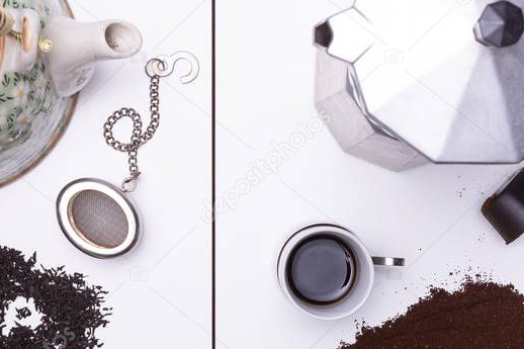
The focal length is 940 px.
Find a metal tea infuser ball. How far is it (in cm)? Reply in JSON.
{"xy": [104, 199], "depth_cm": 57.7}
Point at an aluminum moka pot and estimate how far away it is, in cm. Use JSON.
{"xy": [472, 42], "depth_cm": 44.8}
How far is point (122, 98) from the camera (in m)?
0.579
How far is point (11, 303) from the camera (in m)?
0.579
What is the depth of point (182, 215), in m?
0.583
